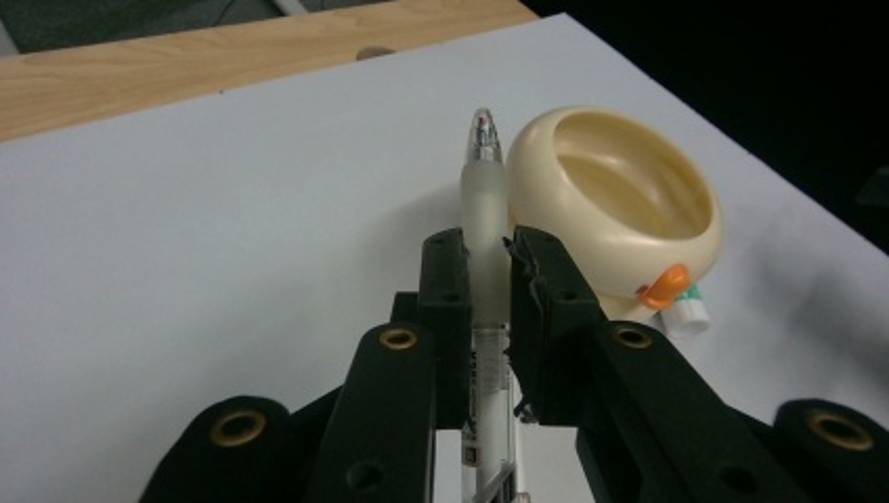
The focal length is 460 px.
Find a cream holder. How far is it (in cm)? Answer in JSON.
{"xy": [609, 189], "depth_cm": 24.9}
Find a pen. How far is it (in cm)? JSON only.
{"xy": [489, 457], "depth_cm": 8.0}
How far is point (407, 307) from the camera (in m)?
0.09
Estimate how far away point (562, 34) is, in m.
0.49
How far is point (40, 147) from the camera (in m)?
0.23
